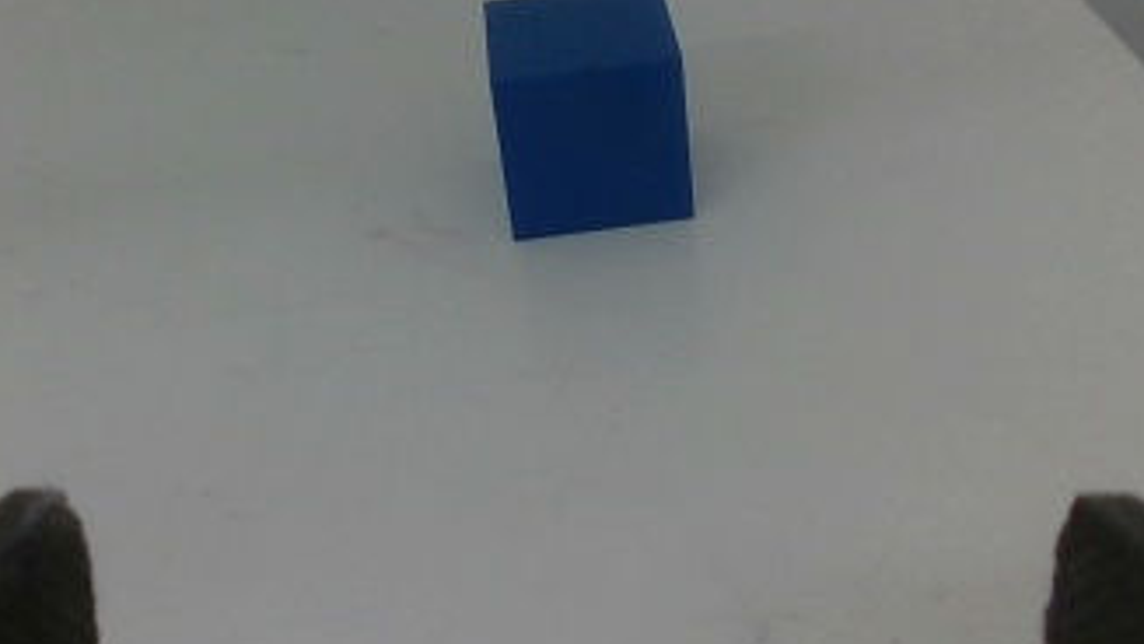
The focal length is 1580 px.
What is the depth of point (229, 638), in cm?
32.5
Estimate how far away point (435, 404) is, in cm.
38.2
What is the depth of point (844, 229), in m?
0.424
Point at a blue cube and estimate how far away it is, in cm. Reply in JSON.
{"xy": [589, 110], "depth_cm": 41.3}
